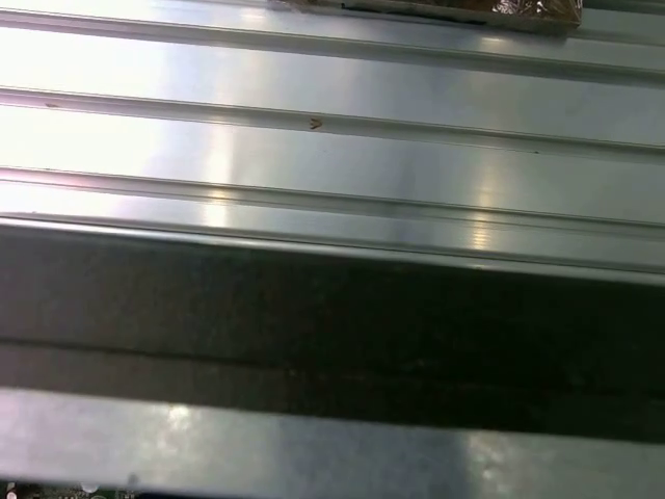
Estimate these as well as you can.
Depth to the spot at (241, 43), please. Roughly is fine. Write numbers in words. Twenty-one centimetres
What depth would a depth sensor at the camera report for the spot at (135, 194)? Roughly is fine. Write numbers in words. Twenty-one centimetres
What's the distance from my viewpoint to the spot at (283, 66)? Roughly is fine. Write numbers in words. Twenty-one centimetres
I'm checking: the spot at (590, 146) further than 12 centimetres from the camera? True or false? True
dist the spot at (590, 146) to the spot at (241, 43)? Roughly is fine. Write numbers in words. Nineteen centimetres
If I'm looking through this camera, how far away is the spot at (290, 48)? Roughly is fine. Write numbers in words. Twenty-one centimetres
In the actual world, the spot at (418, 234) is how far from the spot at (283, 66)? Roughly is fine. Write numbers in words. Eleven centimetres
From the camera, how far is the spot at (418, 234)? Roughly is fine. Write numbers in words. Twenty-one centimetres
